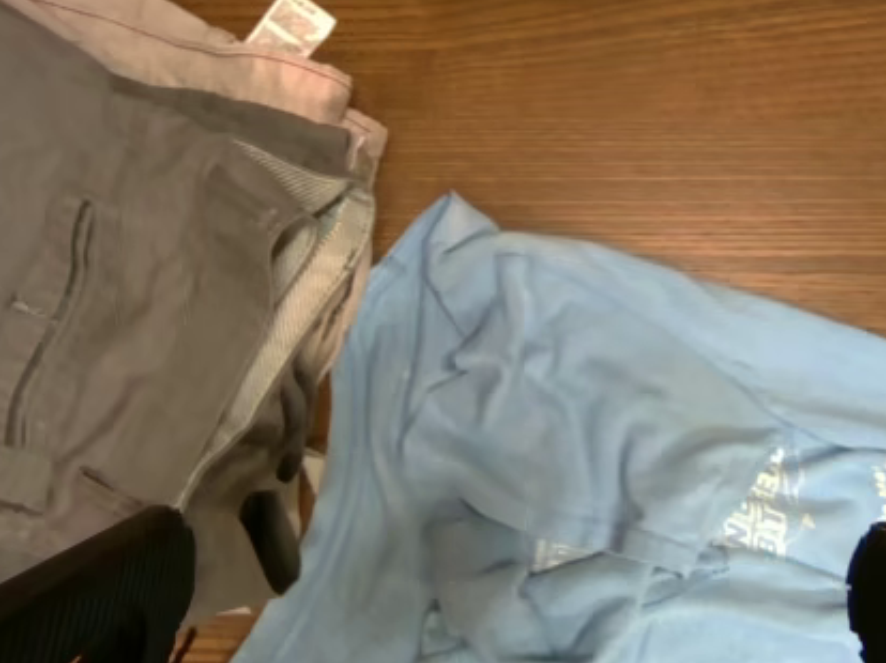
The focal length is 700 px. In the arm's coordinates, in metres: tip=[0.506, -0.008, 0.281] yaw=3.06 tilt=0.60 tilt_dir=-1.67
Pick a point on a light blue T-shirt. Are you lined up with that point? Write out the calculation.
Light blue T-shirt: pixel (632, 445)
Where the gripper would land, going straight down: (518, 440)
Error right in the image ≈ 0.061 m
Error up in the image ≈ -0.002 m
Image right, in the arm's axes = (cos(yaw), sin(yaw)) = (cos(3.06), sin(3.06)) = (-0.997, 0.082)
Image up, in the arm's axes = (-sin(yaw), cos(yaw)) = (-0.082, -0.997)
Move = error right · image right + error up · image up = 0.061 · (-0.997, 0.082) + (-0.002) · (-0.082, -0.997) = (-0.061, 0.007) m
Goal = tip + move = (0.506, -0.008) + (-0.061, 0.007) = (0.445, -0.001) m
Distance to move = √((-0.061)² + 0.007²) = 0.061 m
Lined up (within 0.02 m)? 0.061 ≥ 0.02, so no
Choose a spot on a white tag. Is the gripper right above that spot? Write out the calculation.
White tag: pixel (294, 28)
Where the gripper would land, going straight down: (518, 440)
Error right in the image ≈ -0.134 m
Error up in the image ≈ 0.237 m
Image right, in the arm's axes = (cos(yaw), sin(yaw)) = (cos(3.06), sin(3.06)) = (-0.997, 0.082)
Image up, in the arm's axes = (-sin(yaw), cos(yaw)) = (-0.082, -0.997)
Move = error right · image right + error up · image up = -0.134 · (-0.997, 0.082) + 0.237 · (-0.082, -0.997) = (0.114, -0.247) m
Goal = tip + move = (0.506, -0.008) + (0.114, -0.247) = (0.620, -0.255) m
Distance to move = √(0.114² + (-0.247)²) = 0.272 m
Lined up (within 0.02 m)? 0.272 ≥ 0.02, so no
